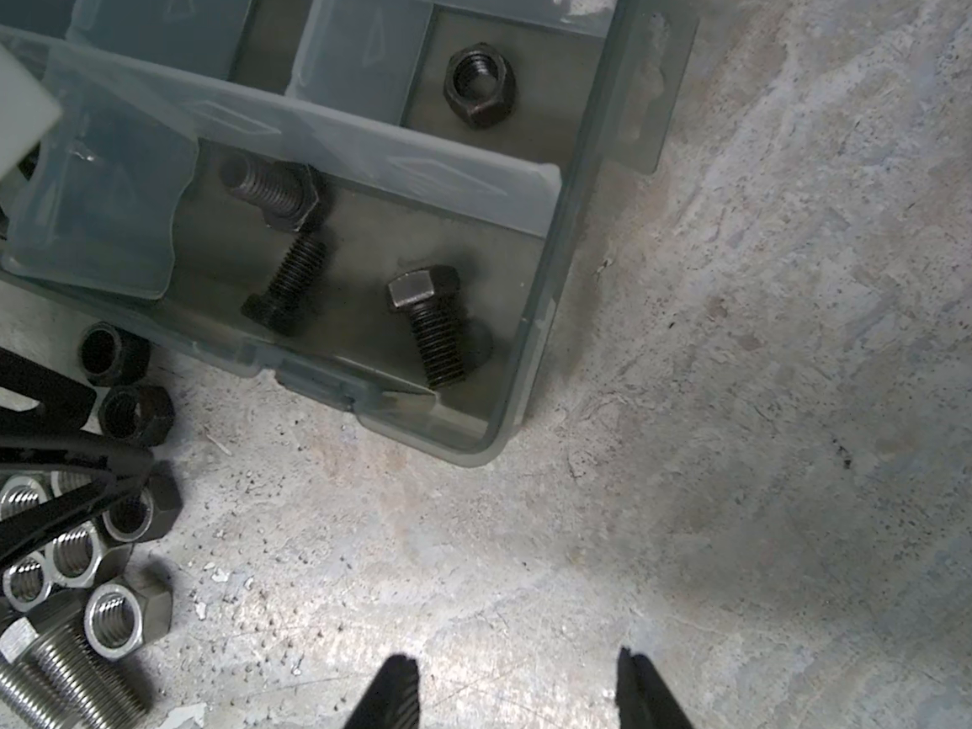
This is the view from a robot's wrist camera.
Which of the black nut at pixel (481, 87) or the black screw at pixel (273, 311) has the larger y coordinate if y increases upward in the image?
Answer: The black nut.
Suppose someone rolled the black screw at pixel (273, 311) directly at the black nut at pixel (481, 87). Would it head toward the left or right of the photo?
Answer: Right.
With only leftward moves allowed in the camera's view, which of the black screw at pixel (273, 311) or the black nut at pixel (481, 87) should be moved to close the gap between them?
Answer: The black nut.
